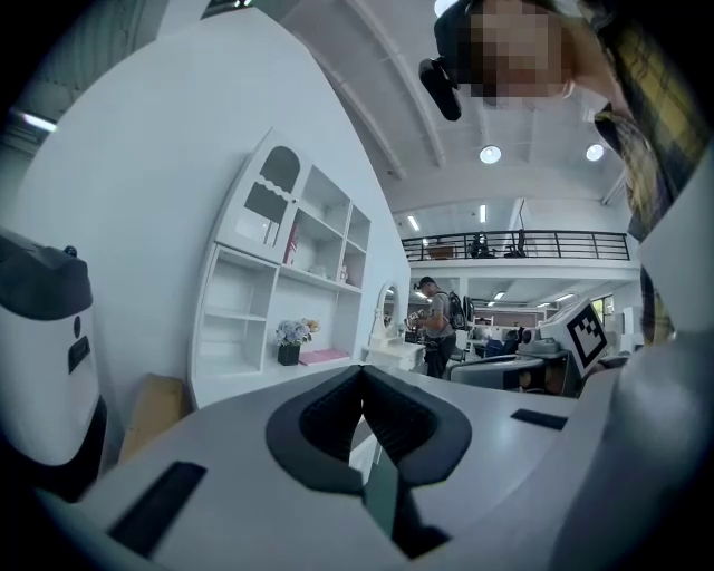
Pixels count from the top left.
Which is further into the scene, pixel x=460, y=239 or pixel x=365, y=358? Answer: Pixel x=460, y=239
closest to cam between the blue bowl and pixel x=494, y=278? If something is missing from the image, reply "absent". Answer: absent
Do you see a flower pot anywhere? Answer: Yes
